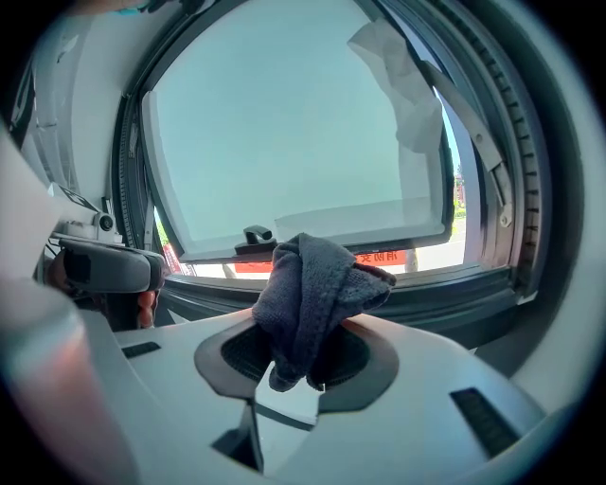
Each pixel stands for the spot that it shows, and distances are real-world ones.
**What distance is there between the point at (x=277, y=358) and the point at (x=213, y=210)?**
About 408 mm

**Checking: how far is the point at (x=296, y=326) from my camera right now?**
About 69 mm

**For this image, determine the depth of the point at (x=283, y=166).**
About 268 mm

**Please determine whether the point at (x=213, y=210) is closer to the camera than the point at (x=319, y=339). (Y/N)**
N

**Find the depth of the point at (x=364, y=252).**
About 249 mm

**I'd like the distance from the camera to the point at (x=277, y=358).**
About 70 mm

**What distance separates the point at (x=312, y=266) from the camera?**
About 80 mm

